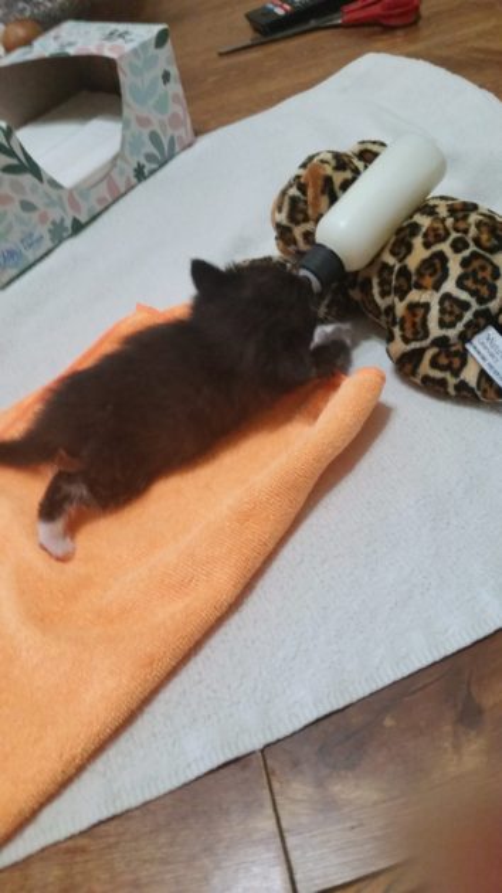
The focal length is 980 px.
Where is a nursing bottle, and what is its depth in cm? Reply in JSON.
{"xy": [373, 209], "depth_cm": 59.9}
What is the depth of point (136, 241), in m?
0.792
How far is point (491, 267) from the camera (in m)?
0.571
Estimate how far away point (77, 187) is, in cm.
78.8
